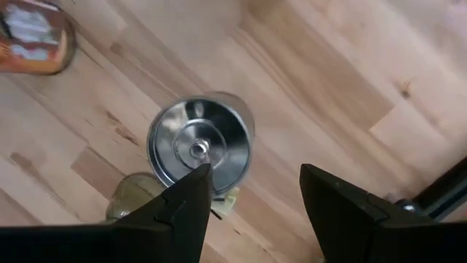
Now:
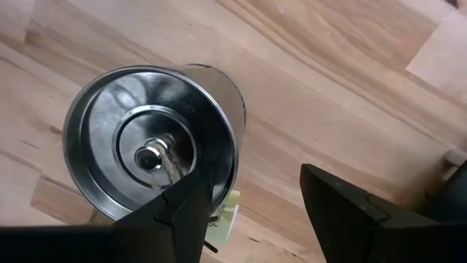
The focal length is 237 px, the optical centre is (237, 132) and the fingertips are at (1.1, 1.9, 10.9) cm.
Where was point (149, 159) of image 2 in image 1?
[197, 151]
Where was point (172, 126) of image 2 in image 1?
[213, 134]
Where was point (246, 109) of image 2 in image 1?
[255, 132]
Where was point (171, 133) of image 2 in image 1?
[210, 138]
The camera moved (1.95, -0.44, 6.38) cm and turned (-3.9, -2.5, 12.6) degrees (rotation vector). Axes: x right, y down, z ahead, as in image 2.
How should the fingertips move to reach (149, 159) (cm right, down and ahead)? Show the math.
In image 1: (197, 151)
Lens distortion: small
Corrected for the turn = (197, 151) rotated by (3.9, 2.5, -12.6) degrees = (211, 142)
Shift in x = 211 - 149 = 62 px
Pixels from centre = 211 - 237 = -26 px
Depth = (focal length × move right - pixels from centre × move ahead) / shift = (237 × 1.95 - (-26) × 6.38) / 62 = (462.15 - (-165.88)) / 62 = 628.03 / 62 = 10.1 cm
Right of the camera = (x - centre x) × depth / focal length = (149 - 237) × 10.1 / 237 = -3.8 cm
Down from the camera = (y - centre y) × depth / focal length = (159 - 132) × 10.1 / 237 = 1.2 cm
Offset = (right, down, depth) - fingertips = (-3.8, 1.2, 10.1) - (1.1, 1.9, 10.9) = (-4.9, -0.7, -0.8) cm
Would closing now pinch that exact spot? maybe
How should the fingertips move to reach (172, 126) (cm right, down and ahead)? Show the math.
In image 1: (213, 134)
Lens distortion: small
Corrected for the turn = (213, 134) rotated by (3.9, 2.5, -12.6) degrees = (223, 122)
Shift in x = 223 - 172 = 51 px
Pixels from centre = 223 - 237 = -14 px
Depth = (focal length × move right - pixels from centre × move ahead) / shift = (237 × 1.95 - (-14) × 6.38) / 51 = (462.15 - (-89.32)) / 51 = 551.47 / 51 = 10.8 cm
Right of the camera = (x - centre x) × depth / focal length = (172 - 237) × 10.8 / 237 = -3.0 cm
Down from the camera = (y - centre y) × depth / focal length = (126 - 132) × 10.8 / 237 = -0.3 cm
Offset = (right, down, depth) - fingertips = (-3.0, -0.3, 10.8) - (1.1, 1.9, 10.9) = (-4.1, -2.2, -0.1) cm
Would closing now pinch that exact spot? no
